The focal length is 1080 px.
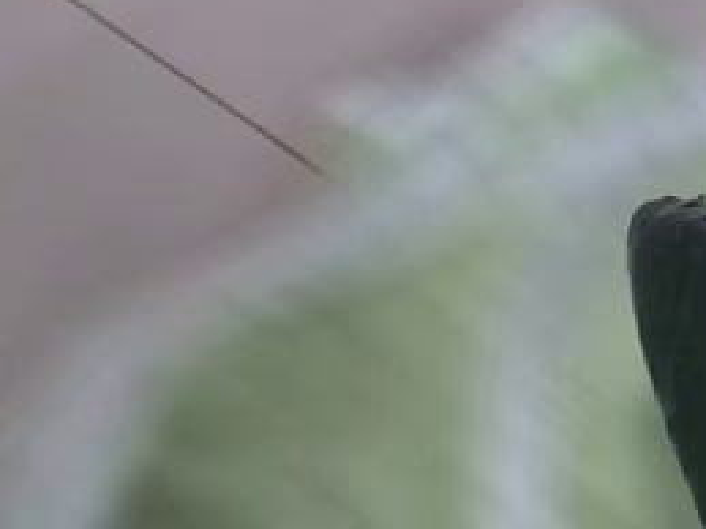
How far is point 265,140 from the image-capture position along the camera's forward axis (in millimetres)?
238

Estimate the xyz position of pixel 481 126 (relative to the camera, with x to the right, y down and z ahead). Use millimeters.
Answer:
(29, -33, 259)

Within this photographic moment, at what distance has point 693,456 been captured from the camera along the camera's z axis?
0.099 m

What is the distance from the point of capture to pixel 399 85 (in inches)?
10.31

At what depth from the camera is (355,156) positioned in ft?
0.795

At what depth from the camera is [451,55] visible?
274mm

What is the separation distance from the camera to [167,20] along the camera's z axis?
25.4cm

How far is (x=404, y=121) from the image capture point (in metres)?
0.254

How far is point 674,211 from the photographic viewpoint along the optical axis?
0.348 ft

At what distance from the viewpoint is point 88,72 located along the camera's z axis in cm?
23.6
